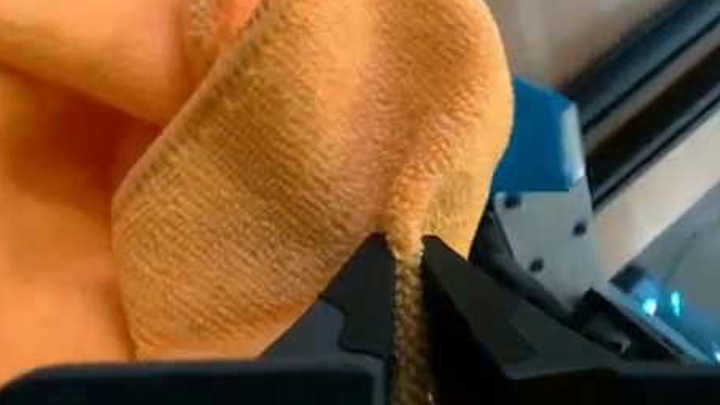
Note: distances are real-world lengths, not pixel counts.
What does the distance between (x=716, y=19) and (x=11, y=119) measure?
0.303 m

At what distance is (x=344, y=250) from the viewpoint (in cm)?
10.9

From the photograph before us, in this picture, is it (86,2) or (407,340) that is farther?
(86,2)

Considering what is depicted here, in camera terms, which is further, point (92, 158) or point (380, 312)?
point (92, 158)

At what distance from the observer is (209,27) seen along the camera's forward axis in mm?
119

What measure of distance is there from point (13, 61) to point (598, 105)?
0.774 ft

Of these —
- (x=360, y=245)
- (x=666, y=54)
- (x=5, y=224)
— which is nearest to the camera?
(x=360, y=245)

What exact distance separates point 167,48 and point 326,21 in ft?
0.141

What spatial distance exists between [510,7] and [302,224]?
0.156 metres

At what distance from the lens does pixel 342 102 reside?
10.8cm

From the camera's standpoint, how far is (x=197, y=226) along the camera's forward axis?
0.376 ft

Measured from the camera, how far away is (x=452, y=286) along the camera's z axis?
0.080 m

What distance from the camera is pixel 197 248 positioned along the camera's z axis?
11.5 centimetres

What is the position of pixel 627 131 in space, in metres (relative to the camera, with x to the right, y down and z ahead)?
(0.140, -0.038, 0.264)

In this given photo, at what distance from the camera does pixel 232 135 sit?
11.0 cm

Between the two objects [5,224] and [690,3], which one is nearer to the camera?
[5,224]

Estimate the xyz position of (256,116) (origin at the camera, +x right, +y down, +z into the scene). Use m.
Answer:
(-0.022, -0.018, 0.107)

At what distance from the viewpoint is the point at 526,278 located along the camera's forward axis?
0.189m

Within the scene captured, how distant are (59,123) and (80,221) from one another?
0.028m

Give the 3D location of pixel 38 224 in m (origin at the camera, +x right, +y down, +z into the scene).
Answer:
(-0.088, 0.006, 0.141)

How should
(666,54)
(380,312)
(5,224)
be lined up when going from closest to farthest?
(380,312)
(5,224)
(666,54)

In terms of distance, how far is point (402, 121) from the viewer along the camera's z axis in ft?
0.356
